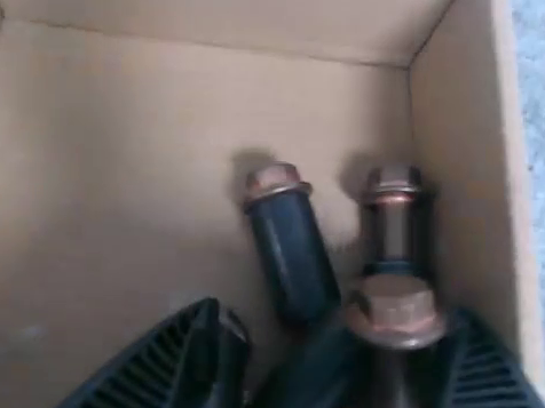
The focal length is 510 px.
| more distant of point column 10, row 388 / point column 145, row 31 | Point column 145, row 31 |
| deeper of point column 417, row 272 and the box at column 89, row 172 | The box at column 89, row 172 |
| point column 66, row 340-point column 391, row 57 closer to camera | Point column 66, row 340 |
